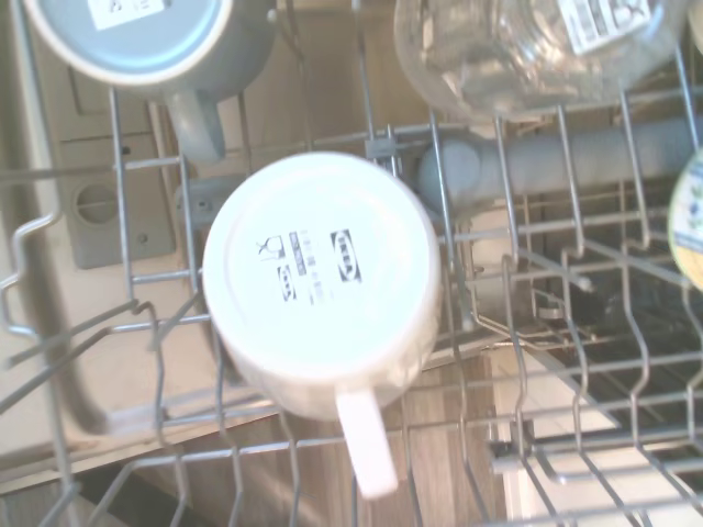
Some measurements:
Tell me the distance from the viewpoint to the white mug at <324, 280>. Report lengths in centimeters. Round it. Roughly 23cm.
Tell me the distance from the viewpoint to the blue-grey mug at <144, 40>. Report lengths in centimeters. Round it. Roughly 24cm.
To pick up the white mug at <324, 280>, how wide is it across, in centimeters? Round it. Just about 10cm.
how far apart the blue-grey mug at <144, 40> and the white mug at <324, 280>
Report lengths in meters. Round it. I'd say 0.11m.
